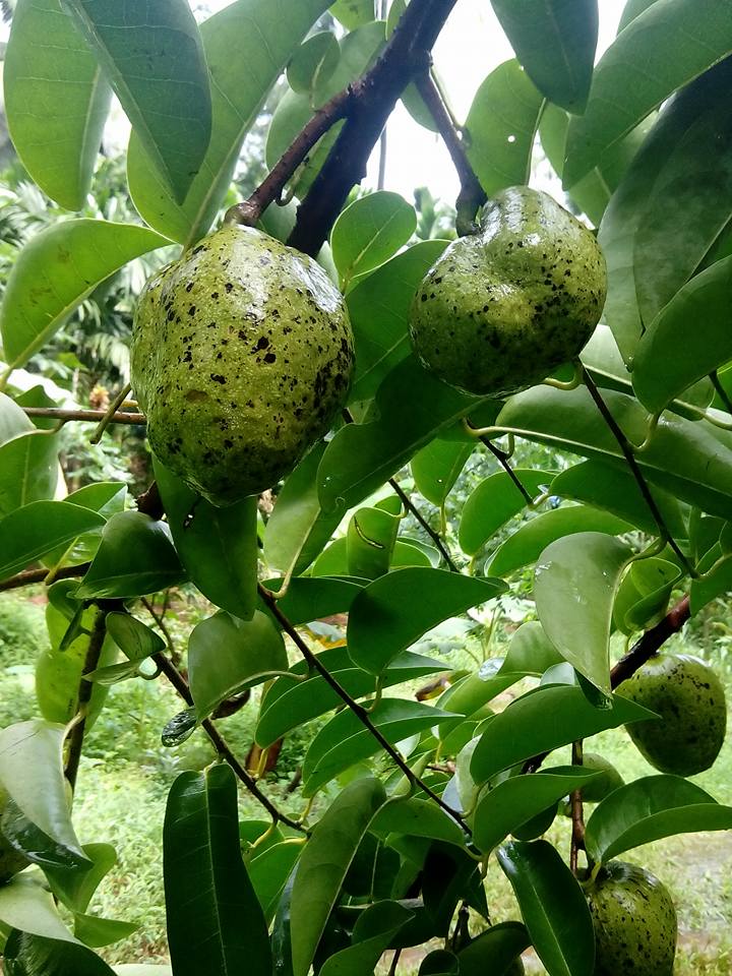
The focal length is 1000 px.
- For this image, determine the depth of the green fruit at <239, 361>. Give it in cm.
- 31.8 cm
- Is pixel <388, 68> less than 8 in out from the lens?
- No
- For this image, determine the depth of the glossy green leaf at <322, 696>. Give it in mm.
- 505 mm
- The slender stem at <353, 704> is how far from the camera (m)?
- 0.476 m
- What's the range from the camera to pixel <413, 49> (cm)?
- 35.0 cm
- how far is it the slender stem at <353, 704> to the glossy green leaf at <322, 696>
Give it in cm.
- 3.3 cm
